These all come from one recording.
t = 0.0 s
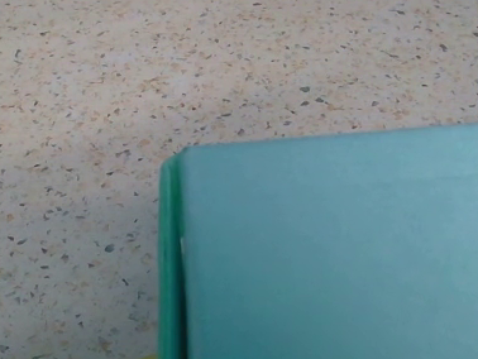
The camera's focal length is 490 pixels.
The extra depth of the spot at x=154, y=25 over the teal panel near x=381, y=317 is 19.0 cm.
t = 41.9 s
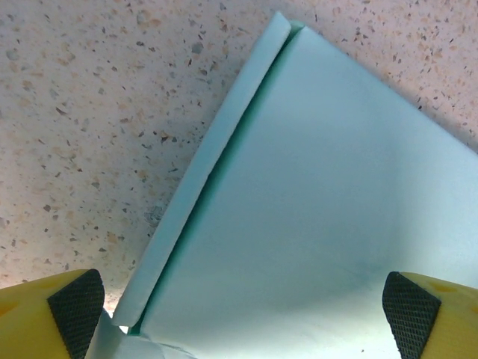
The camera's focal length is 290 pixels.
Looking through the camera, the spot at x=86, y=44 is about 11.0 cm away.
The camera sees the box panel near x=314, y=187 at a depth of 9.4 cm.
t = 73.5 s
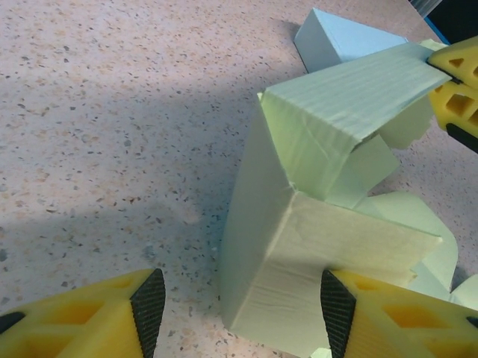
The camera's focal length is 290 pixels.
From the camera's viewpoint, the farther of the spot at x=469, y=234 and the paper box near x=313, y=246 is the spot at x=469, y=234.
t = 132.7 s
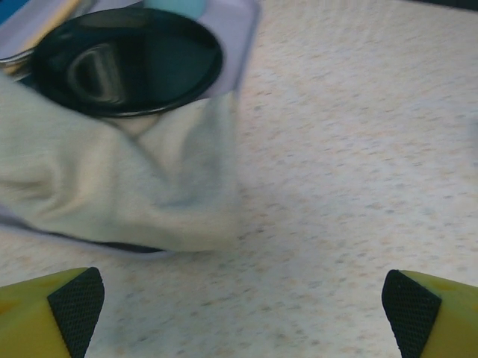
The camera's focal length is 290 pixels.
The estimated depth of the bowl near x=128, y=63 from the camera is 24.0 cm.
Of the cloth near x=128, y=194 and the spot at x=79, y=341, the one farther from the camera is the cloth near x=128, y=194.
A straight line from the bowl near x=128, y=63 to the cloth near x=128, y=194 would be 13.8 cm long.
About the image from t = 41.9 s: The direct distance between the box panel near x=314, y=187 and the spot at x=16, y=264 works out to 11.5 cm.
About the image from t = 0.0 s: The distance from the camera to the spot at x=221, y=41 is 24.1 cm.
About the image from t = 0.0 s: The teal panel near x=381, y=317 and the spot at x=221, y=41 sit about 20.1 cm from each other.
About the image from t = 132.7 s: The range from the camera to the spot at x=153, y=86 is 22.6 cm.
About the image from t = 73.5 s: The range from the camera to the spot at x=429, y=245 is 8.3 cm.
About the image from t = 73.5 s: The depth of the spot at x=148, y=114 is 19.9 cm.
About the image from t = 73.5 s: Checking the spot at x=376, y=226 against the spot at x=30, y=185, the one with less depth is the spot at x=376, y=226.
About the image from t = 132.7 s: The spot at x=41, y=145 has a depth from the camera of 16.2 cm.
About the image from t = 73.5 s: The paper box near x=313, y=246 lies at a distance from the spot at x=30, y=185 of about 14.3 cm.
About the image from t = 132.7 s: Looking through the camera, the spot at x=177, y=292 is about 16.4 cm away.
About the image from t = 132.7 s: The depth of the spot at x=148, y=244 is 15.6 cm.
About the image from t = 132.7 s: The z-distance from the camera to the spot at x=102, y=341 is 14.8 cm.
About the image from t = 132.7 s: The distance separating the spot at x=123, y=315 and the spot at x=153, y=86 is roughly 16.2 cm.
